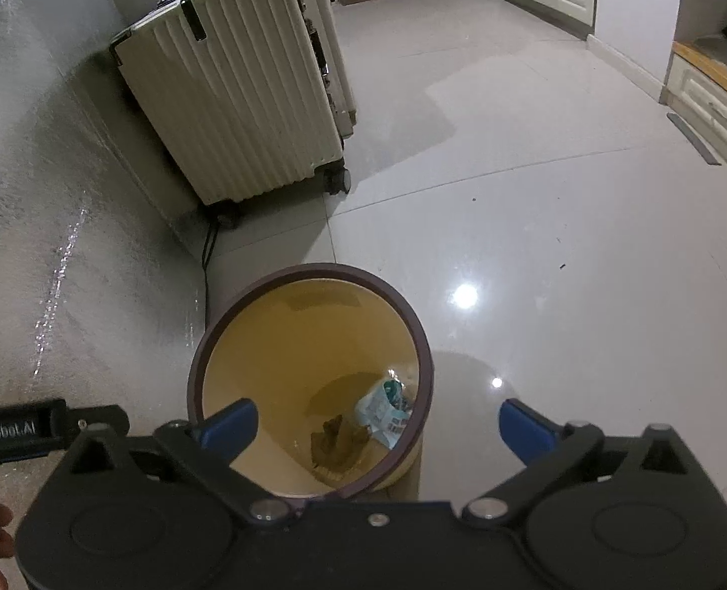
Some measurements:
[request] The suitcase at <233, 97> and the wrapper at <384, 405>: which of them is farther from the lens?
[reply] the suitcase
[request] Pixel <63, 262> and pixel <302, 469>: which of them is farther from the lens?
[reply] pixel <302, 469>
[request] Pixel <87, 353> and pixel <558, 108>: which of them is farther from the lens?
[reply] pixel <558, 108>
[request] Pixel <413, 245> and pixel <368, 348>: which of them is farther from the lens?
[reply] pixel <413, 245>
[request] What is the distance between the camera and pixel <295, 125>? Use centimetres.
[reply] 69.0 cm
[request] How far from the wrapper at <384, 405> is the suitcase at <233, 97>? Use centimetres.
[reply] 60.3 cm
